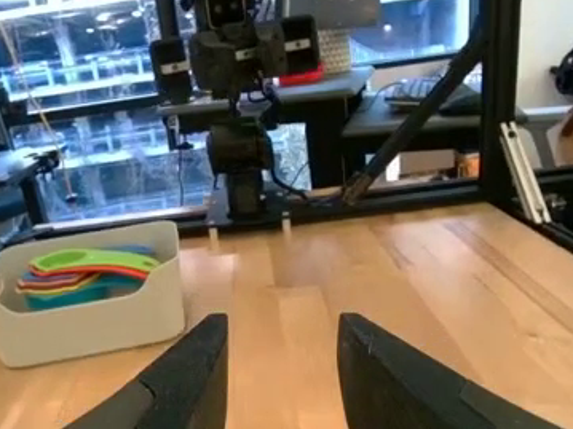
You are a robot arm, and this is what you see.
Question: Relative to the spot at 481,346, how far back does the spot at 412,281 sit (inches)? No need to be exact.
Answer: approximately 5in

Question: Estimate the distance between the camera and the cups at pixel 88,270. Use inches. No need to be exact.
Answer: approximately 19in

Question: Is the spot at 439,45 less than 120in away from where the picture was taken?
Answer: no

Question: Need depth of the spot at 98,34 from the camera. Use inches. No need to be exact.
Answer: approximately 129in

